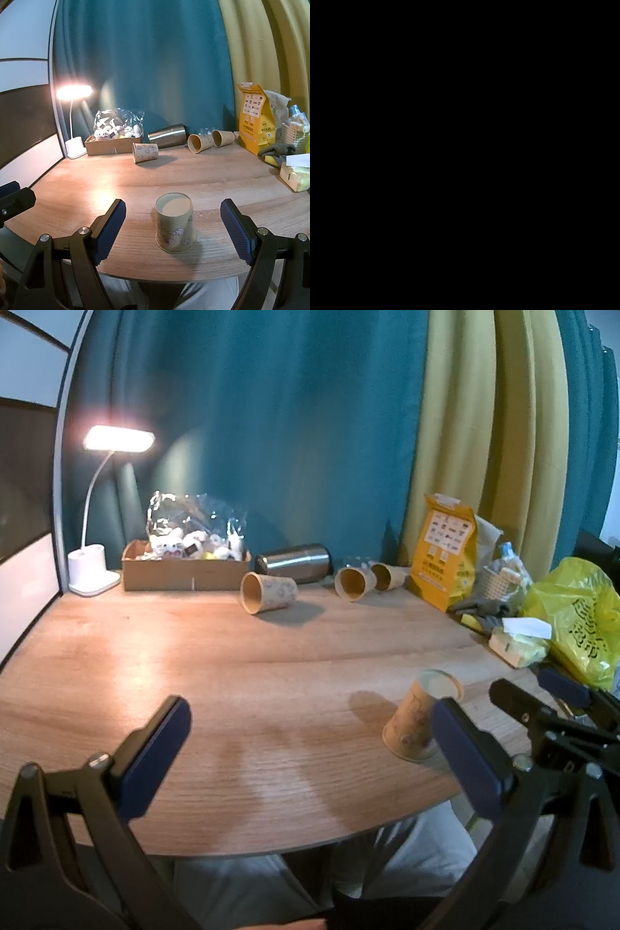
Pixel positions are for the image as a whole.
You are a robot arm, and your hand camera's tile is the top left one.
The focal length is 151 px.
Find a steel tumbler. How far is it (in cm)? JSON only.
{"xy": [167, 139], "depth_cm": 59.3}
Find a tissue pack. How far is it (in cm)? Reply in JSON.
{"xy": [302, 177], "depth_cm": 27.1}
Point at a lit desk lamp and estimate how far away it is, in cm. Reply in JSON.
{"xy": [74, 146], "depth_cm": 58.7}
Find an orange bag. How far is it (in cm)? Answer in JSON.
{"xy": [254, 122], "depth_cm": 46.2}
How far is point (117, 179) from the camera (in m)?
0.418
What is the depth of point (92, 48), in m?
0.469
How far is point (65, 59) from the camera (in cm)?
43.0
